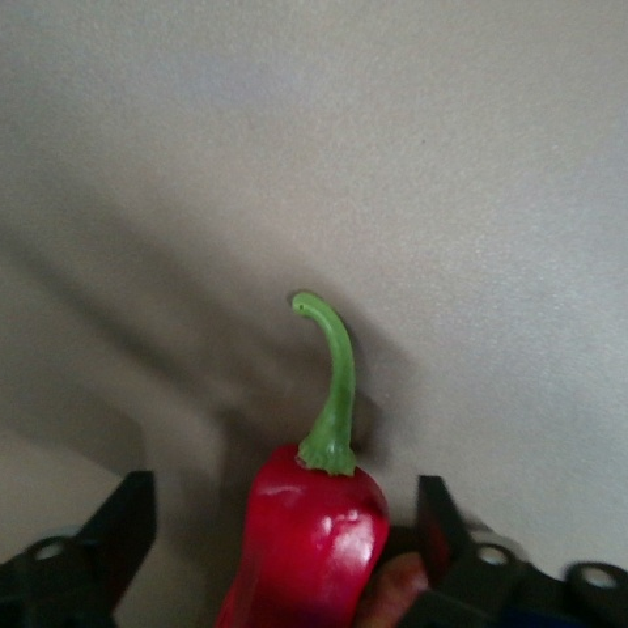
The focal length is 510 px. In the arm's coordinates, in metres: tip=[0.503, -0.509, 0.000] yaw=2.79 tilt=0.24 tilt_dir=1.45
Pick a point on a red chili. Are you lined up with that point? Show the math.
Red chili: pixel (308, 537)
Where the gripper would land: (286, 511)
Offset right in the image ≈ 0.007 m
Offset up in the image ≈ 0.013 m (measured parallel to the ground, though from here the point appears below the landing spot)
Image right, in the arm's axes = (cos(yaw), sin(yaw)) = (cos(2.79), sin(2.79)) = (-0.939, 0.344)
Image up, in the arm's axes = (-sin(yaw), cos(yaw)) = (-0.344, -0.939)
Move = offset right · image right + offset up · image up = 0.007 · (-0.939, 0.344) + 0.013 · (-0.344, -0.939) = (-0.011, -0.010) m
New position = tip + move = (0.503, -0.509) + (-0.011, -0.010) = (0.492, -0.519) m
Distance to move = √((-0.011)² + (-0.010)²) = 0.015 m
Lined up (within 0.02 m)? 0.015 < 0.02, so yes
